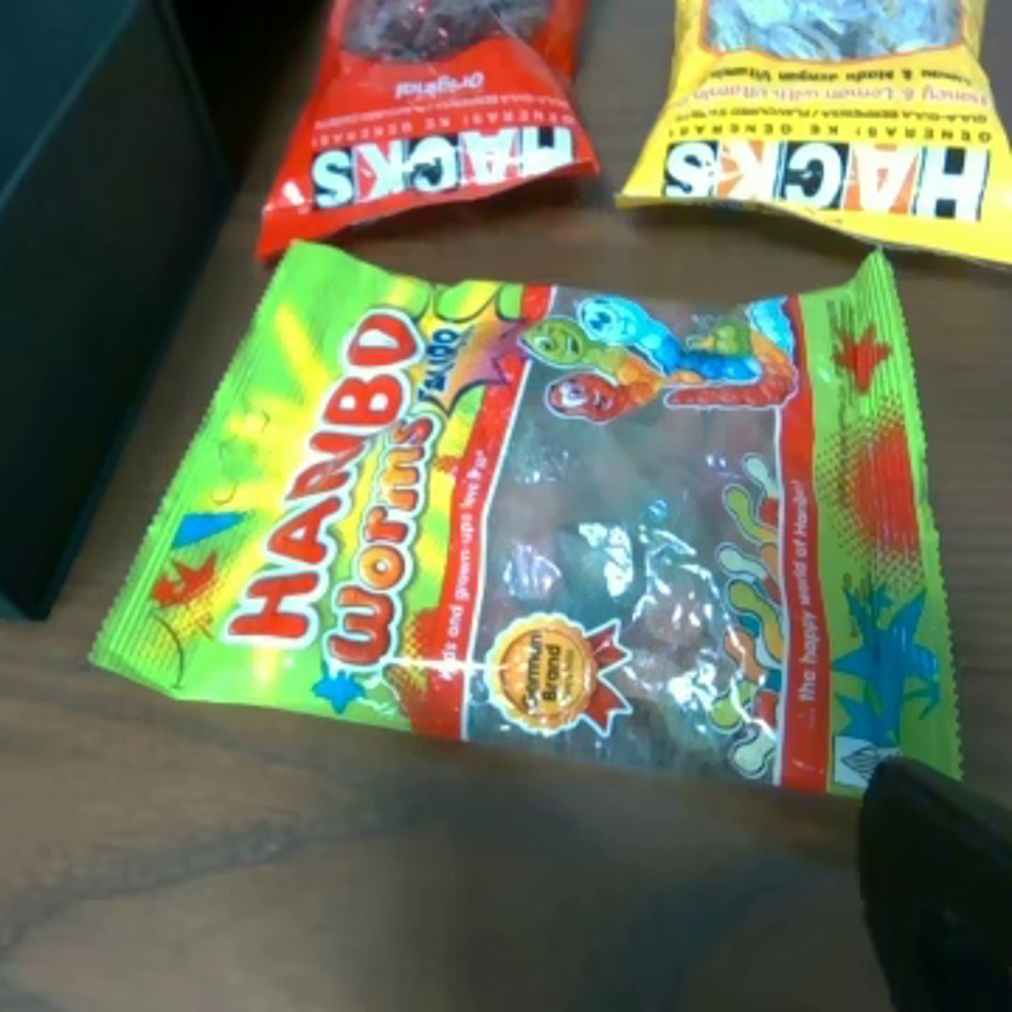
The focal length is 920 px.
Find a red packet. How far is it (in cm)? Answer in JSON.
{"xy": [439, 122], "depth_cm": 29.9}
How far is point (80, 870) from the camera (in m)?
0.203
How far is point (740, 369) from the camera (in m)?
0.228
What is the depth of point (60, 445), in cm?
24.4
